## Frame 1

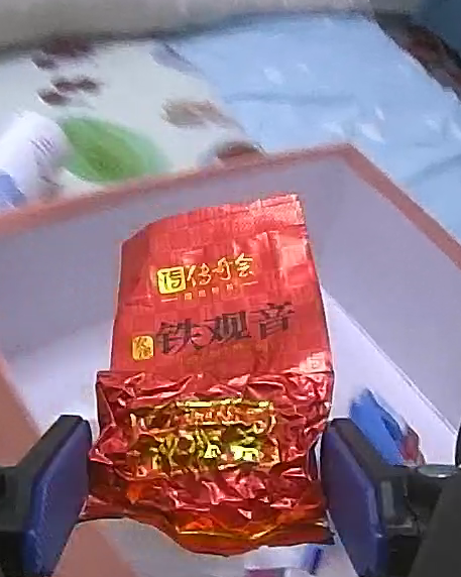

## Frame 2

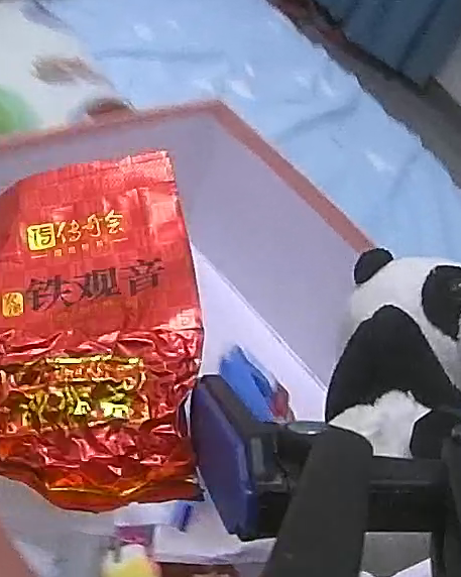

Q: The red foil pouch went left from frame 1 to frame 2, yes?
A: Yes.
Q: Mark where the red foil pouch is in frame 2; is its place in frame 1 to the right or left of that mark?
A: Right.
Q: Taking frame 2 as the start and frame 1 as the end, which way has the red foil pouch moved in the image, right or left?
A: Right.
